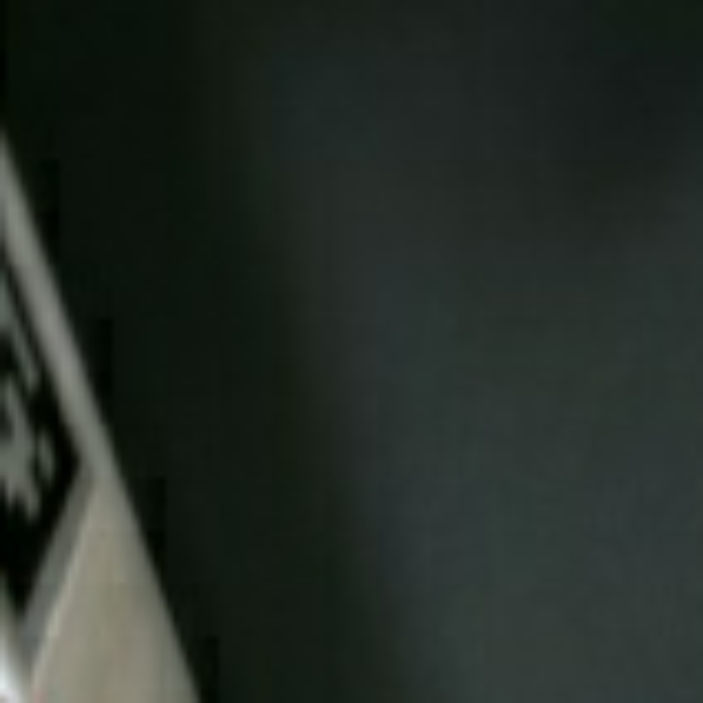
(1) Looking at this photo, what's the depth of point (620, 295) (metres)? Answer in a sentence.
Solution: The range from the camera to point (620, 295) is 0.121 metres.
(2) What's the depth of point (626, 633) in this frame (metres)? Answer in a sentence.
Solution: The distance from the camera to point (626, 633) is 0.130 metres.
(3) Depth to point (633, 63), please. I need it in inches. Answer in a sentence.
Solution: Along the camera's viewing axis, point (633, 63) is 4.6 inches out.
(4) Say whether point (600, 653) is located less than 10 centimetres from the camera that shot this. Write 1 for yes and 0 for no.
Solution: 0
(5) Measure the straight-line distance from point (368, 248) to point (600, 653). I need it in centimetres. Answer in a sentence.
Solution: The 3D distance between point (368, 248) and point (600, 653) comes to 4.2 centimetres.
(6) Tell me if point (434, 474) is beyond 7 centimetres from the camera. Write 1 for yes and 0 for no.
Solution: 1
